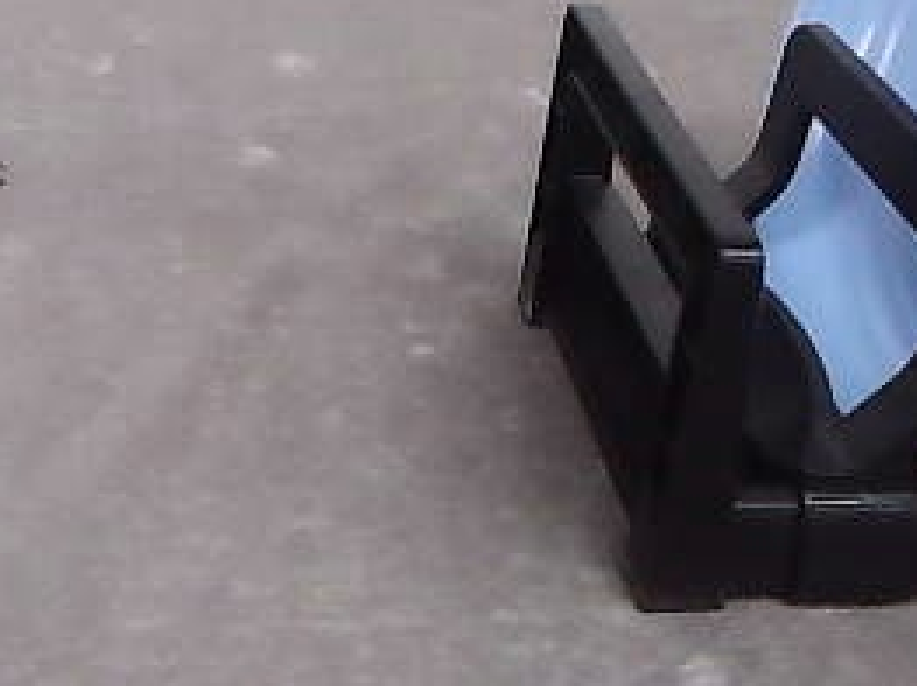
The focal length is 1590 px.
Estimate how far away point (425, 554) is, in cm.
32.4
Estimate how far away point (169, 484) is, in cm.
34.1
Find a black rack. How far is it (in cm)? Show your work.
Pixel: (761, 491)
Edges: (910, 113), (910, 596)
Apparent size = 596 - 113 = 483 px
True size: about 9.5 cm
Depth = focal length * true size / apparent size = 1590 * 9.5 / 483 = 31.3 cm
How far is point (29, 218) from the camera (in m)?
0.441
